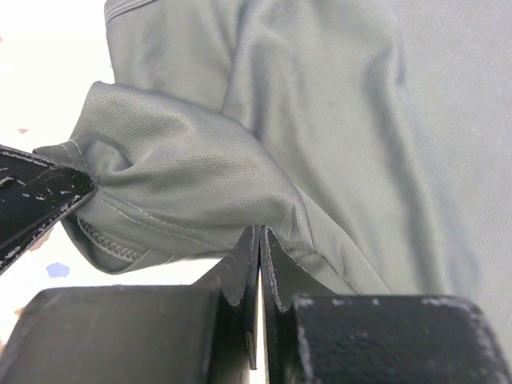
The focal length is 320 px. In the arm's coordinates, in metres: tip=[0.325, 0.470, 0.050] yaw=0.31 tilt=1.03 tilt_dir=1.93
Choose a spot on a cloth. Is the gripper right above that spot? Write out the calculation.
Cloth: pixel (344, 124)
Going straight down, the gripper lands at: (264, 236)
Offset right in the picture ≈ 0.047 m
Offset up in the picture ≈ 0.064 m
Picture right, in the arm's axes = (cos(yaw), sin(yaw)) = (cos(0.31), sin(0.31)) = (0.952, 0.305)
Picture up, in the arm's axes = (-sin(yaw), cos(yaw)) = (-0.305, 0.952)
Move = offset right × picture right + offset up × picture up = 0.047 × (0.952, 0.305) + 0.064 × (-0.305, 0.952) = (0.025, 0.075) m
New position = tip + move = (0.325, 0.470) + (0.025, 0.075) = (0.350, 0.545) m
Length of the move = √(0.025² + 0.075²) = 0.079 m
Lined up (within 0.02 m)? 0.079 ≥ 0.02, so no
